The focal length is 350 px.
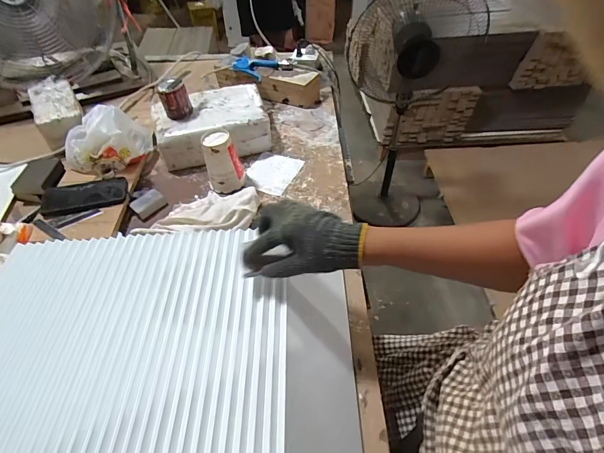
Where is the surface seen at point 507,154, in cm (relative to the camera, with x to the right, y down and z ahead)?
(109.6, -38.7, 190.2)

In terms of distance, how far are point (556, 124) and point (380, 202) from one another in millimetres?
1107

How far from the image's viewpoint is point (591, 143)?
1.904 m

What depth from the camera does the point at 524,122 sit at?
1941 mm

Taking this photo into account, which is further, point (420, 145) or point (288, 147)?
point (420, 145)

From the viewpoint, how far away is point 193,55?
1.291m

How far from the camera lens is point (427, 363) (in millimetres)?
494

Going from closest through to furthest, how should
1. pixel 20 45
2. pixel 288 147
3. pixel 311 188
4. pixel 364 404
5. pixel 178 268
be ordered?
1. pixel 364 404
2. pixel 178 268
3. pixel 311 188
4. pixel 288 147
5. pixel 20 45

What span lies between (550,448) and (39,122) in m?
1.102

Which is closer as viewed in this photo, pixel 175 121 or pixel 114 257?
pixel 114 257

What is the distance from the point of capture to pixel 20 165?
887mm

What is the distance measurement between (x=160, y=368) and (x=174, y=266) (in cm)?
15.4

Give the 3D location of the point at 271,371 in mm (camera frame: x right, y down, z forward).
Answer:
(-40, 191, 465)

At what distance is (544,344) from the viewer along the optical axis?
0.205 metres

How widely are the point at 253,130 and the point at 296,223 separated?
47.1 centimetres

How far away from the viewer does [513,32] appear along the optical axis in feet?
5.344

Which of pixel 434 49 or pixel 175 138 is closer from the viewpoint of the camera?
pixel 175 138

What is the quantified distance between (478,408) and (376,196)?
1.499 metres

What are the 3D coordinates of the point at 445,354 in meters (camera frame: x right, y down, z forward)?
(0.196, 0.175, 0.486)

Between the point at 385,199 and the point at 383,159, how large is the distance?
24.4cm

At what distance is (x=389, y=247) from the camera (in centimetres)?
43.0

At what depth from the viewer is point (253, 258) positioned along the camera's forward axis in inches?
18.97

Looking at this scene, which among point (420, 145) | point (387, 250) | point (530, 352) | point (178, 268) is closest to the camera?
point (530, 352)
